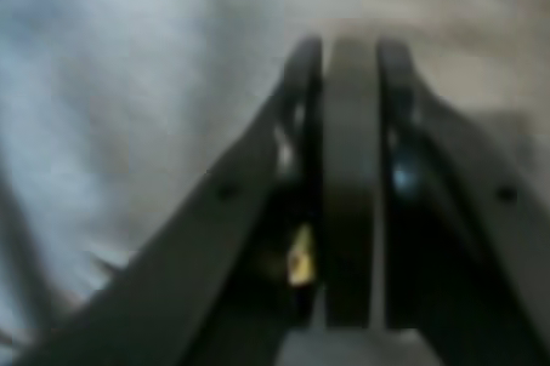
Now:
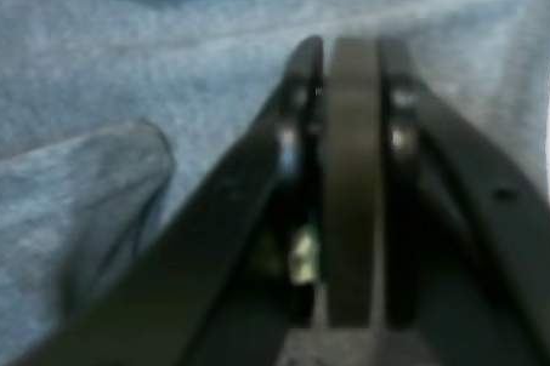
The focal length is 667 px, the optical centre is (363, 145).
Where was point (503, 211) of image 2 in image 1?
on the gripper
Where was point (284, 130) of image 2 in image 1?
on the gripper
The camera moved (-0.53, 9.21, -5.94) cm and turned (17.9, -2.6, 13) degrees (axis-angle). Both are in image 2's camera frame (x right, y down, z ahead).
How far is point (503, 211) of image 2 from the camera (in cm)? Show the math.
Match in image 1: it moves with the camera, so can't triangulate
Estimated depth ≈ 8.0 cm
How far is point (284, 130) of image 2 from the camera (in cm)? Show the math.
Match in image 1: it moves with the camera, so can't triangulate
Estimated depth ≈ 9.8 cm
